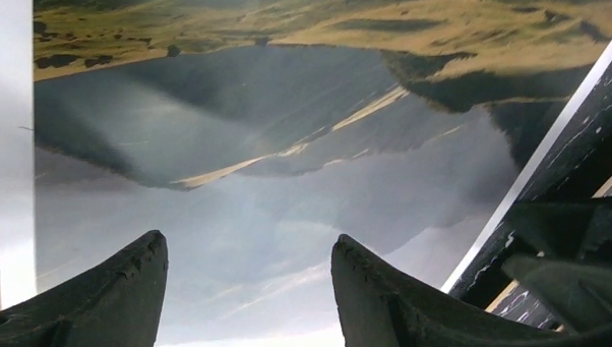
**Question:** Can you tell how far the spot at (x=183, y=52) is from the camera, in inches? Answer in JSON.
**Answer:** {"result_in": 5.4}

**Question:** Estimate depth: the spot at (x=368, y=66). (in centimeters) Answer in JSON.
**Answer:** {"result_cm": 17.7}

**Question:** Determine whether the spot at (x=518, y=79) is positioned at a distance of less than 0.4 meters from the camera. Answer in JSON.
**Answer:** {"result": true}

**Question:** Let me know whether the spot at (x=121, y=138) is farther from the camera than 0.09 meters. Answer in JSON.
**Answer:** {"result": true}

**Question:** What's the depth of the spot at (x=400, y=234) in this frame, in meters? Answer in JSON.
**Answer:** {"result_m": 0.267}

